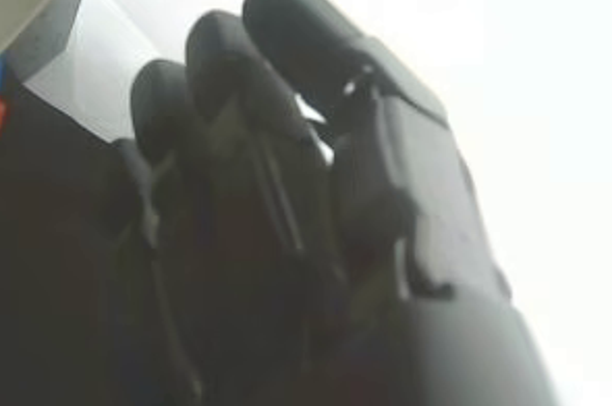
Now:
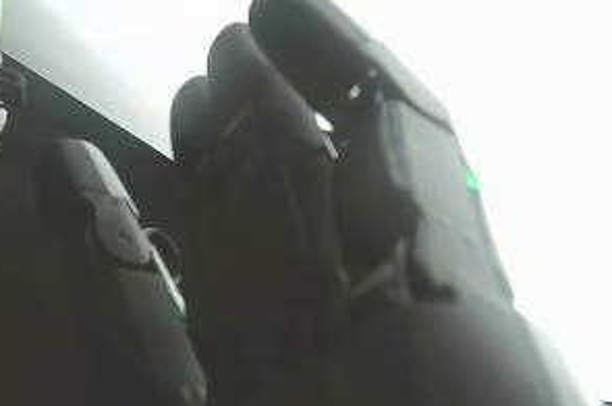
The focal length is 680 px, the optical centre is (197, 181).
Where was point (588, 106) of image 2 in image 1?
out of view
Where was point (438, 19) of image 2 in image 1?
out of view
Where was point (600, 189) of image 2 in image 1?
out of view
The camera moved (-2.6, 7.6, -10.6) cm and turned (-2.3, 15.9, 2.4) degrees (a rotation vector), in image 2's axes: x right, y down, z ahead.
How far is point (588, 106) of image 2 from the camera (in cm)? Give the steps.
Match in image 1: out of view, so can't triangulate
Estimated depth ≈ 46.9 cm
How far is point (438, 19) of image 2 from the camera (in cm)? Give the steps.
Match in image 1: out of view, so can't triangulate
Estimated depth ≈ 46.3 cm
